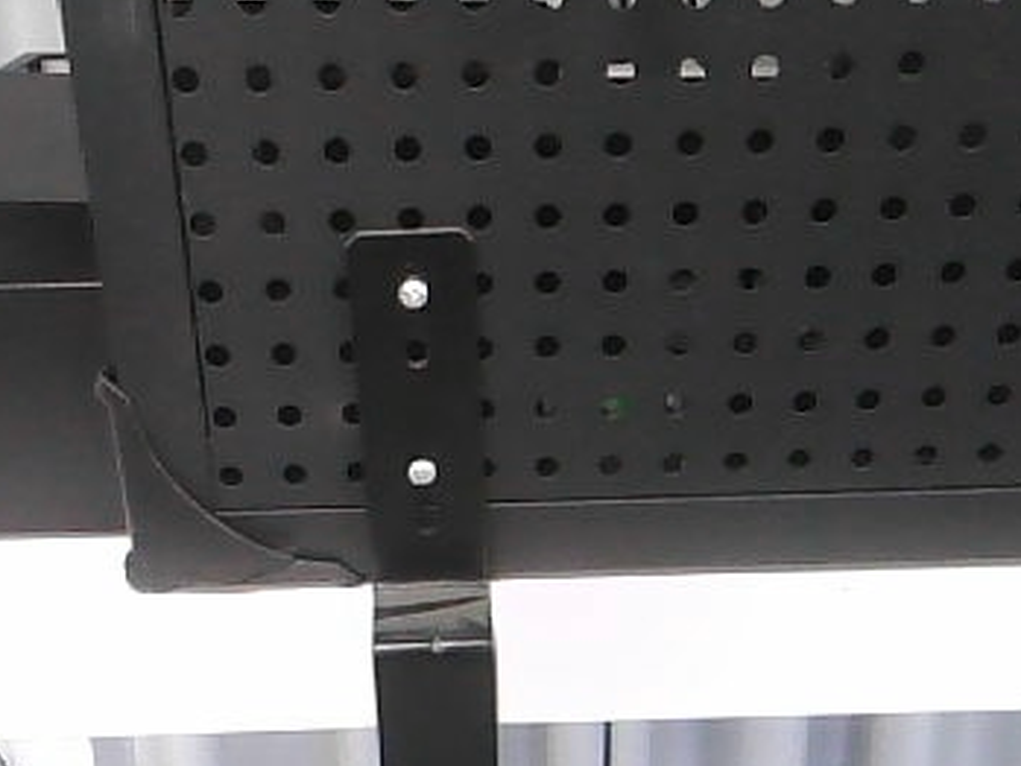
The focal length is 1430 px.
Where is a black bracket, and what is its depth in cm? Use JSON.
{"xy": [411, 279], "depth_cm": 33.5}
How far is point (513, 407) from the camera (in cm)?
35.4
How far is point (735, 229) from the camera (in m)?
0.335
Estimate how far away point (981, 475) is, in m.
0.366
